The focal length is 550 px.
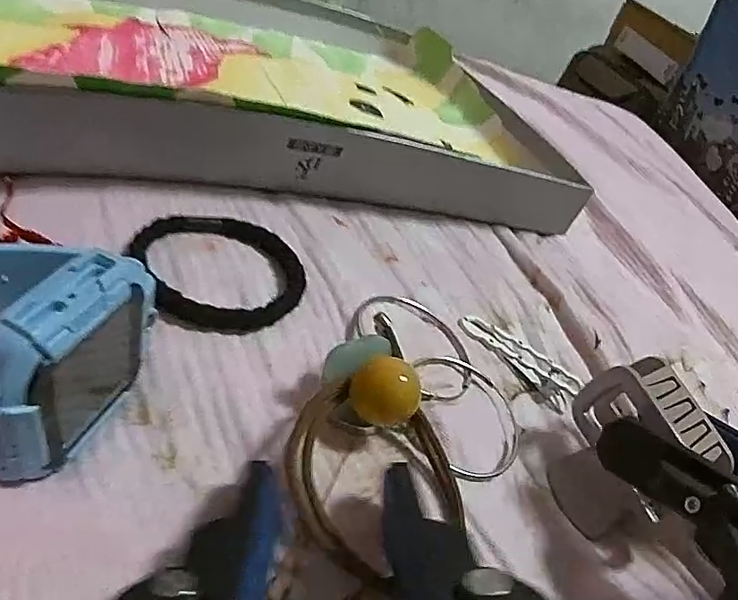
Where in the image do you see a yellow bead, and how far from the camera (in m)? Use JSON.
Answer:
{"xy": [385, 392], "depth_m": 0.132}

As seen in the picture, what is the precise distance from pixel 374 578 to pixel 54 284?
86 mm

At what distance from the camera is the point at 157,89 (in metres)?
0.16

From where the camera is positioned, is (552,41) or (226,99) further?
(552,41)

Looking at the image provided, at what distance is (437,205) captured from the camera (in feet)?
0.81

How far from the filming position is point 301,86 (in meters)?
0.31

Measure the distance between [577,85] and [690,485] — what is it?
5.239 ft

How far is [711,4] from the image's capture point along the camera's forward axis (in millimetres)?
2373

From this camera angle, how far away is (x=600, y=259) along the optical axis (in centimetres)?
30.9

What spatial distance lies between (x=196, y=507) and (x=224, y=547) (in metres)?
0.02

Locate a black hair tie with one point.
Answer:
(217, 285)

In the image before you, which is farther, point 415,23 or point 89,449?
point 415,23

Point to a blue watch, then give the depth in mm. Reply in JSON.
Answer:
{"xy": [25, 361], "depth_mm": 82}

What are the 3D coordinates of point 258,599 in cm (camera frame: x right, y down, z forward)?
(-1.7, 4.7, 7.6)

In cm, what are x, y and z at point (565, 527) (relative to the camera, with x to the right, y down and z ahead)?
(5.9, 6.6, 14.6)

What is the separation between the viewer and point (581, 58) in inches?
57.67

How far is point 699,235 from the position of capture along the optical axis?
1.482 ft

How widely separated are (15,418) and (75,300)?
0.084 ft

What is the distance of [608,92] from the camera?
1.38 meters

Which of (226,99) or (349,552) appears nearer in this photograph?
(349,552)
